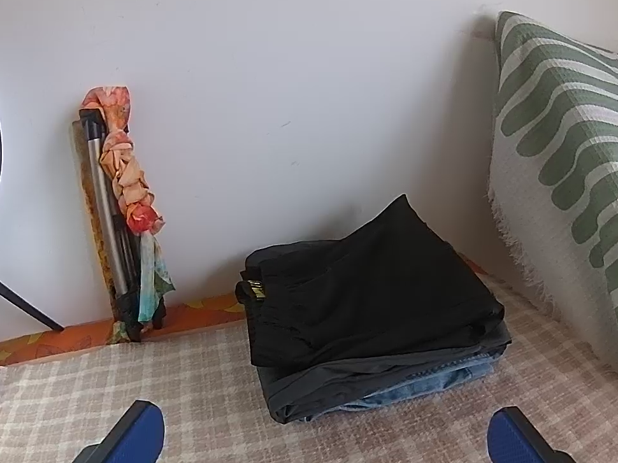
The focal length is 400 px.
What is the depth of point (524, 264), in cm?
51.4
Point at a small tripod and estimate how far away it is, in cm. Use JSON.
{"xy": [5, 292], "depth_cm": 43.4}
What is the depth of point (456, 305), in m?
0.34
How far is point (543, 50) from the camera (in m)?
0.42
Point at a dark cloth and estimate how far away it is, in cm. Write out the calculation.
Pixel: (387, 288)
Edges: (240, 299), (468, 267)
Apparent size = sqrt((468 - 240)^2 + (299 - 267)^2) = 230 px
True size: about 24.0 cm
Distance from the camera = focal length * true size / apparent size = 400 * 24.0 / 230 = 41.7 cm
